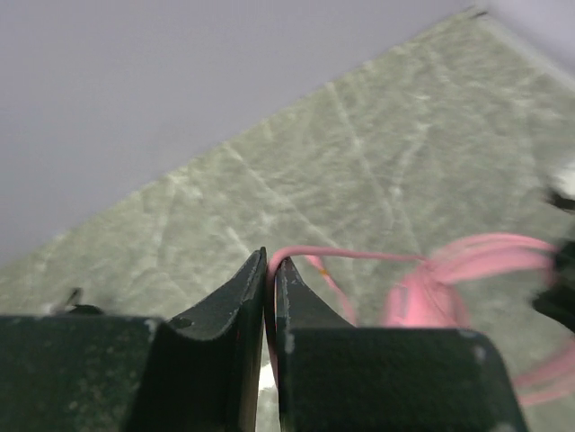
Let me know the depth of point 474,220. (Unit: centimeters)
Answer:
About 54.9 cm.
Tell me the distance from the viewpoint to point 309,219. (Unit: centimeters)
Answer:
59.1 cm from the camera.
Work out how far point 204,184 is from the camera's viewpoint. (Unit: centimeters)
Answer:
Estimated at 64.9 cm.
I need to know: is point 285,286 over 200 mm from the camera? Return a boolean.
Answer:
false
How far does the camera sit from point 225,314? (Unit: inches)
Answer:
The camera is 3.2 in from point 225,314.
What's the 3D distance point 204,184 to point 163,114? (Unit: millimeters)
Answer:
Roughly 141 mm in a straight line.
